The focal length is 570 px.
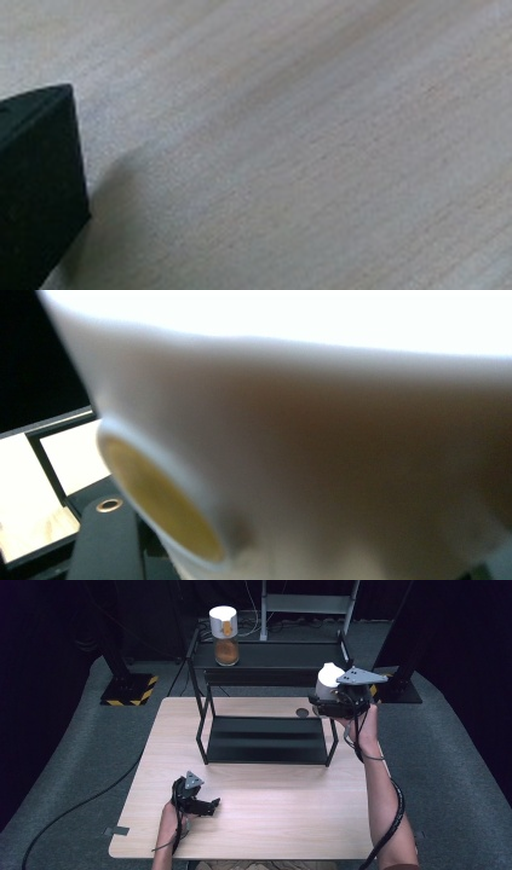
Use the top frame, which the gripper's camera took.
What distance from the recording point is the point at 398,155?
0.139 meters

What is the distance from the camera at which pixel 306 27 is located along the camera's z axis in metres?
0.154

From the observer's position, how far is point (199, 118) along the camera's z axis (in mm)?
148

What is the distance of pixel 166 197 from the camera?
141 millimetres

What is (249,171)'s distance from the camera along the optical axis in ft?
0.464

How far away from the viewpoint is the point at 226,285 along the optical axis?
0.435ft

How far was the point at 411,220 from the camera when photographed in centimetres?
13.4

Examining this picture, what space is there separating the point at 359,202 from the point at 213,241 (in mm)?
36

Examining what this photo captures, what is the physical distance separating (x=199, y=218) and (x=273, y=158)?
0.89 inches

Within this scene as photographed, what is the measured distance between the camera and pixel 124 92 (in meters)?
0.153

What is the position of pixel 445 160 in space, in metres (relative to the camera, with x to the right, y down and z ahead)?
(0.047, 0.004, 0.138)

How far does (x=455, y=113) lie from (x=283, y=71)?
0.046 m

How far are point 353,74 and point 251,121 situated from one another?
0.030m

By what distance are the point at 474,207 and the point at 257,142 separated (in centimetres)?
5.5

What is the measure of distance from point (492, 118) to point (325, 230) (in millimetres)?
52

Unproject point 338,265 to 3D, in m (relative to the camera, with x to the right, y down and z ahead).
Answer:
(0.019, 0.027, 0.132)

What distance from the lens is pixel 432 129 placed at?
0.141 metres

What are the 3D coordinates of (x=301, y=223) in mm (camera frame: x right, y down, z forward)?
(11, 18, 136)
